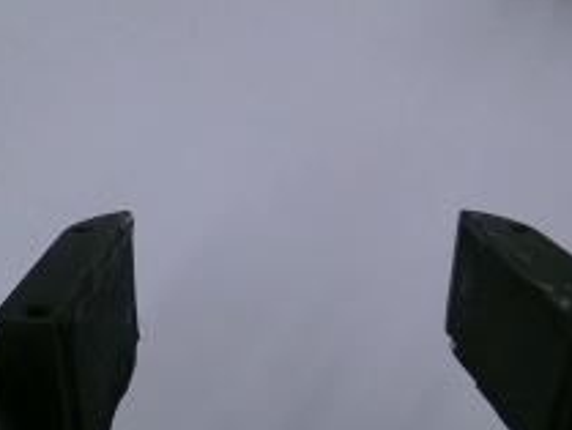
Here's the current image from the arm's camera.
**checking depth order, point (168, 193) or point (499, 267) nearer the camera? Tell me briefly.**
That would be point (499, 267).

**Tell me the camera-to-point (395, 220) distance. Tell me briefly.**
Close to 0.242 meters.

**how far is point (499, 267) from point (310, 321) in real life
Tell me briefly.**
I get 0.129 meters.

